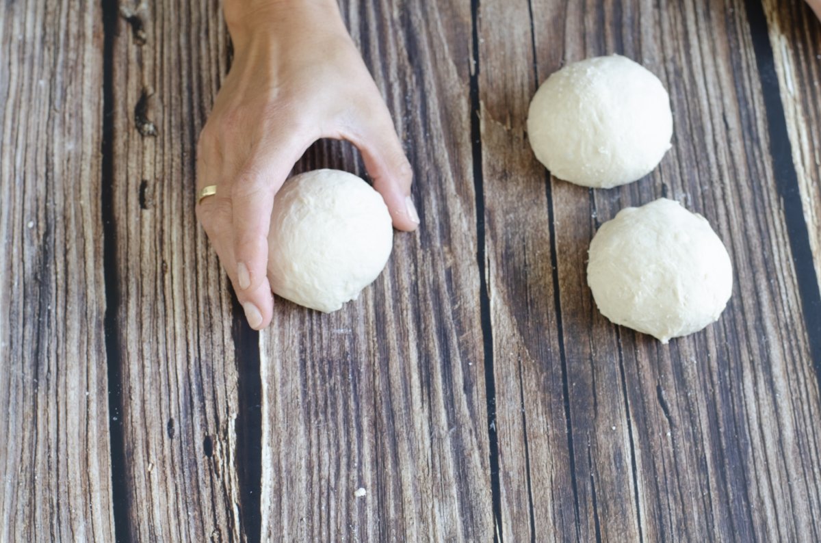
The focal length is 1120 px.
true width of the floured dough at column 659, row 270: 8.3 cm.
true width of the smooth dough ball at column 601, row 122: 8.5 cm.
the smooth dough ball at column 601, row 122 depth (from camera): 64.6 cm.
